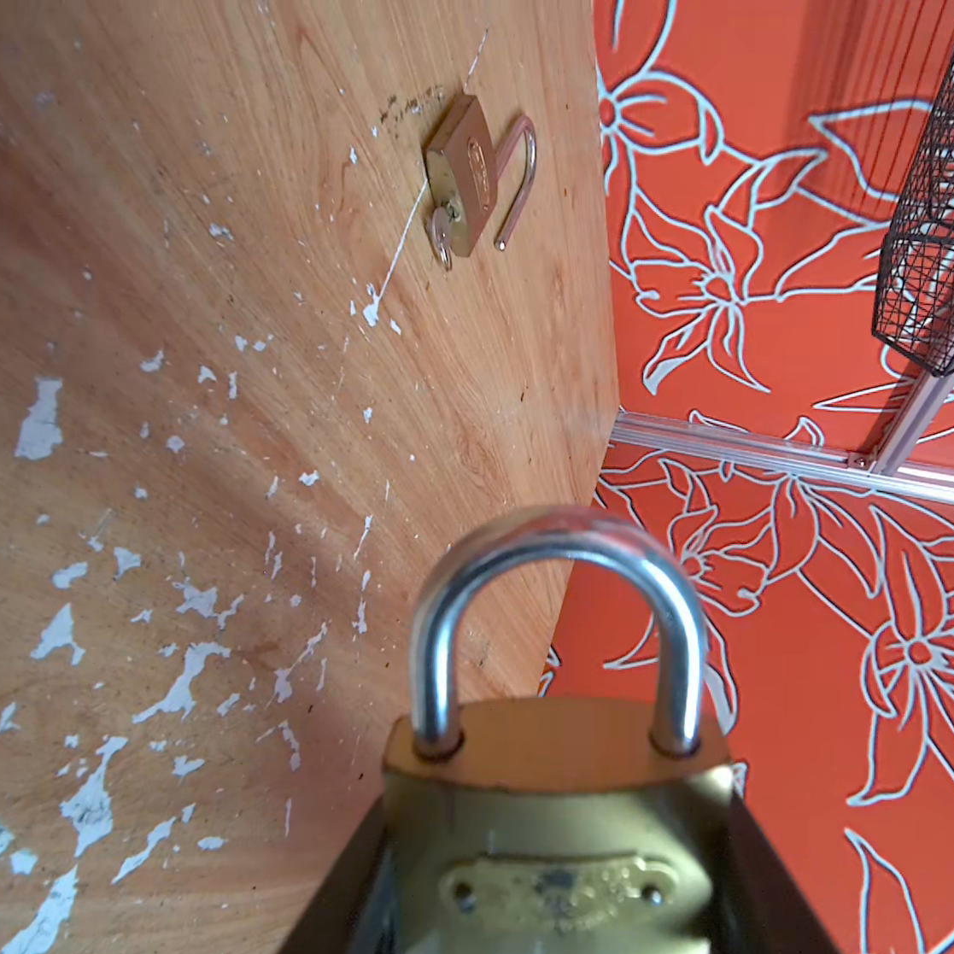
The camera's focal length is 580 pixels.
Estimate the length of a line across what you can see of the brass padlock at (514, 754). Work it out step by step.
True span ≈ 4.7 cm
Edge pixels: (385, 754), (728, 754)
Span in the image = 728 − 385 = 343 px
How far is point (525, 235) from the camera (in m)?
0.419
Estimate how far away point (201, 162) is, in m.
0.172
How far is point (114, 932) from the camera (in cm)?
19.0
